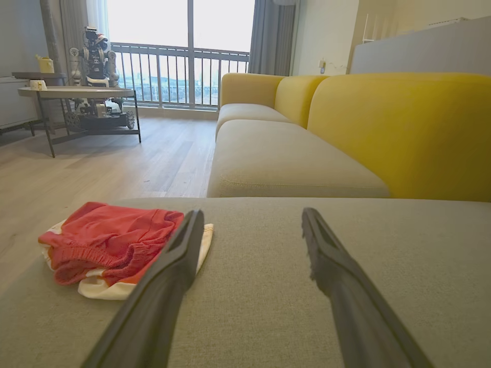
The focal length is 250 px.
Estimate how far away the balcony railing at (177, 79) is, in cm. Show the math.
Real span ≈ 85.3 cm
Edge pixels: (175, 106), (180, 47)
Span in the image = √((180 - 175)² + (106 - 47)²) = 59 px
Depth = focal length × real span / span in the image = 250 × 85.3 / 59 = 361.4 cm
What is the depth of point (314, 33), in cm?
254.8
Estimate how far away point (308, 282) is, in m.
0.305
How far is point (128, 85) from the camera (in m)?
3.749
